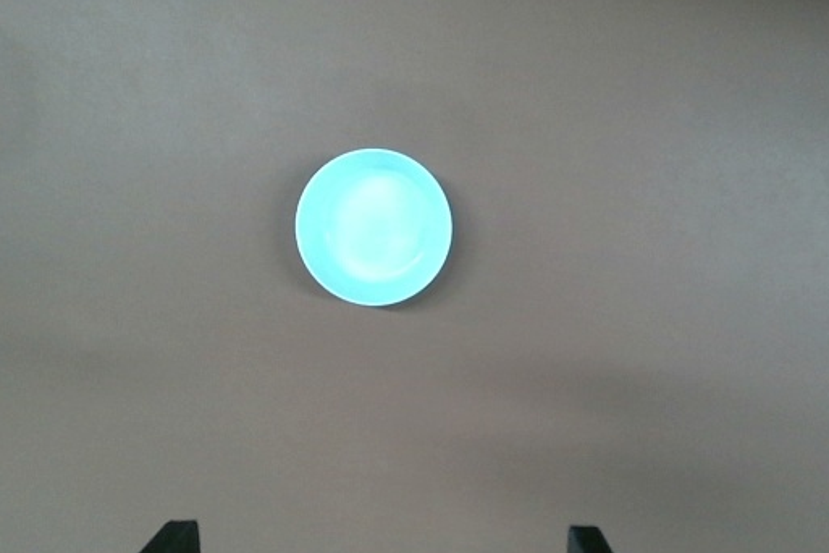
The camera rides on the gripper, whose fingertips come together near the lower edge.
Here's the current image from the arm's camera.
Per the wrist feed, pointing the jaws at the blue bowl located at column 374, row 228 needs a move up.
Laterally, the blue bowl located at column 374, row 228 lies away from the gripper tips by 3.3 cm to the left.
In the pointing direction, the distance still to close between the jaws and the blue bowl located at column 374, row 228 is 36.6 cm.
